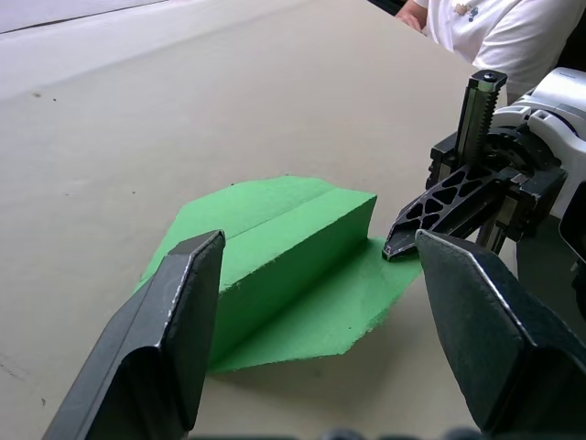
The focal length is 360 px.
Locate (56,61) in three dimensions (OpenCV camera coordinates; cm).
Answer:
(-15.7, -10.4, 23.7)

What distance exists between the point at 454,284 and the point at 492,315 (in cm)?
1.4

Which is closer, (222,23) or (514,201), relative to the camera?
(514,201)

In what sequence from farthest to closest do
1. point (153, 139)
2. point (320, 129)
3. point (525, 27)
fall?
point (525, 27)
point (320, 129)
point (153, 139)

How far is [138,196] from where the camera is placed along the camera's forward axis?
19.0cm

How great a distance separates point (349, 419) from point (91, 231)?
144mm

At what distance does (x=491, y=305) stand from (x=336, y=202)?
0.404ft

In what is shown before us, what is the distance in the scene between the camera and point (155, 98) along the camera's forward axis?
24.9cm

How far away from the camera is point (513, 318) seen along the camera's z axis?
2.38 inches

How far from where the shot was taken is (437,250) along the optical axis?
9.0 cm

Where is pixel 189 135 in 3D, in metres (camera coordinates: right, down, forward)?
(-0.067, -0.055, 0.237)

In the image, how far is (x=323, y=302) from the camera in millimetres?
164

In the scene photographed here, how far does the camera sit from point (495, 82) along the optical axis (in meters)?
0.17

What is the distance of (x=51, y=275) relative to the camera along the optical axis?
0.485 feet

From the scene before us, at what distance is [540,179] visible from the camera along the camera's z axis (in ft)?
0.55

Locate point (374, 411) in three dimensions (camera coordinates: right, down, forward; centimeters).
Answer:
(3.7, 8.8, 16.3)

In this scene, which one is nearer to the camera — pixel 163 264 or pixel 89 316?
pixel 163 264

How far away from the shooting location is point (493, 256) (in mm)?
74

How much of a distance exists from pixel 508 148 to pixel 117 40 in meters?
0.28

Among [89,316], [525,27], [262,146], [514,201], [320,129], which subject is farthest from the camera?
[525,27]

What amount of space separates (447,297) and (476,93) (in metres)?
0.13

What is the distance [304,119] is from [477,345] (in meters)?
0.26
